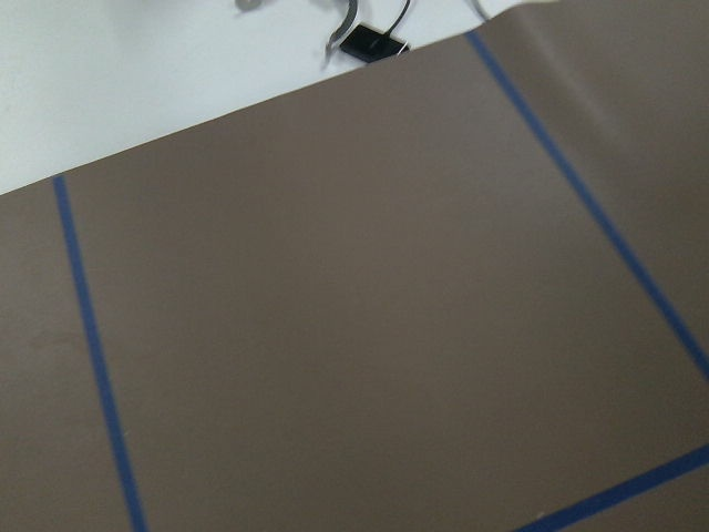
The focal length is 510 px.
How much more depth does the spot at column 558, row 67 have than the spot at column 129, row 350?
~64mm.

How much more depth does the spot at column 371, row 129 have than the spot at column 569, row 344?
~79mm.

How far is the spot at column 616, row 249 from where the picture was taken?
~393mm.

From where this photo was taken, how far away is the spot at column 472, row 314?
~383mm.

